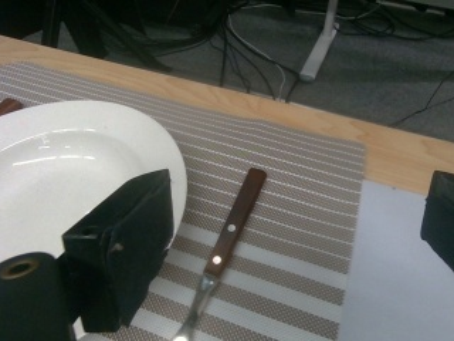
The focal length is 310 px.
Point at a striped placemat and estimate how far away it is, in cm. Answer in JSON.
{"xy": [278, 299], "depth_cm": 21.5}
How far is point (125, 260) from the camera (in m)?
0.07
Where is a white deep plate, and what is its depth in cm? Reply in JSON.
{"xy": [54, 154], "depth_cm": 26.7}
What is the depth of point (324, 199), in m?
0.27
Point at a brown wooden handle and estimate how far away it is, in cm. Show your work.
Pixel: (248, 193)
Endpoints: (212, 275), (259, 170)
Size in pixels = √((259 - 212)² + (275 - 170)²) = 115 px
Real size ≈ 9.6 cm
Distance = focal length · real size / size in pixels = 310 · 9.6 / 115 = 25.9 cm
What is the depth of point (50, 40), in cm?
114.3
